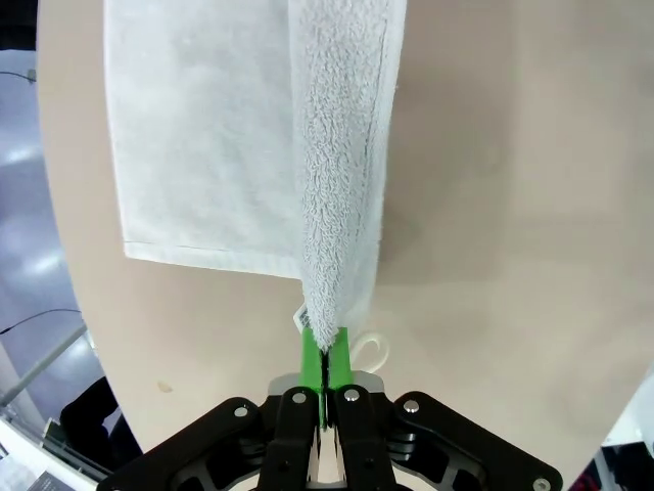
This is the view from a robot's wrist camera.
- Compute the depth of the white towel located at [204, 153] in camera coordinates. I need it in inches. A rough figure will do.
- ~10 inches
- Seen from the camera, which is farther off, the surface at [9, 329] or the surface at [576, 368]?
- the surface at [9, 329]
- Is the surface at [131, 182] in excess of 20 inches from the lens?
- no
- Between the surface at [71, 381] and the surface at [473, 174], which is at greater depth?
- the surface at [71, 381]
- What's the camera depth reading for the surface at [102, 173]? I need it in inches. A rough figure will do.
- ~11 inches
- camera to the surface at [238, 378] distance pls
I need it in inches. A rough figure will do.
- ~13 inches
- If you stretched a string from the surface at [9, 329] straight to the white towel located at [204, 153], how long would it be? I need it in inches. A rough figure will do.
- ~122 inches
